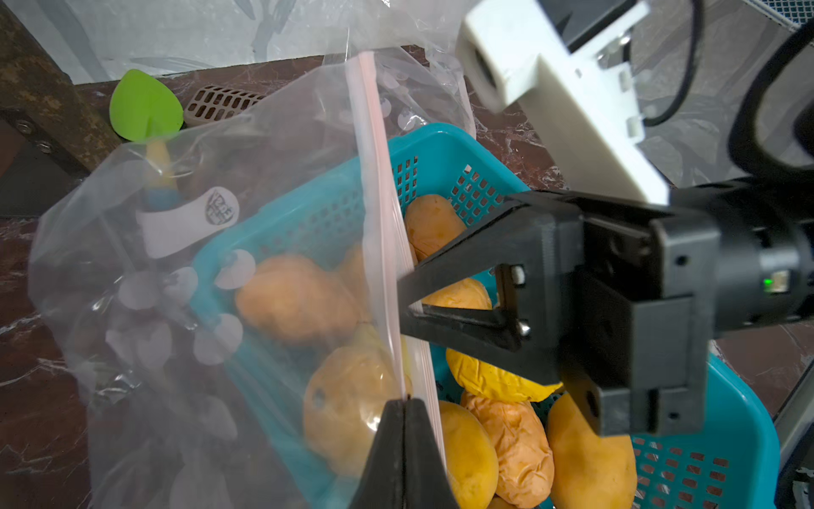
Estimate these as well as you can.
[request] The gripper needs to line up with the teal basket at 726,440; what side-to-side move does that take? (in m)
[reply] right: 0.233 m
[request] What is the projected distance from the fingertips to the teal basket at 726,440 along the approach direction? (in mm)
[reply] around 64 mm
